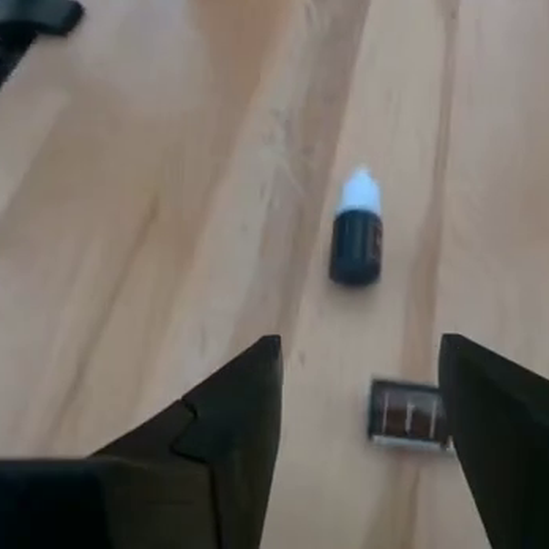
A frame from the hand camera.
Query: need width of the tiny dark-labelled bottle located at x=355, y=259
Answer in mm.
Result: ~18 millimeters.
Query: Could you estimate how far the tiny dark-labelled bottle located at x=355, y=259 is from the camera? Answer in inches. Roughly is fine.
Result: ~7 inches.
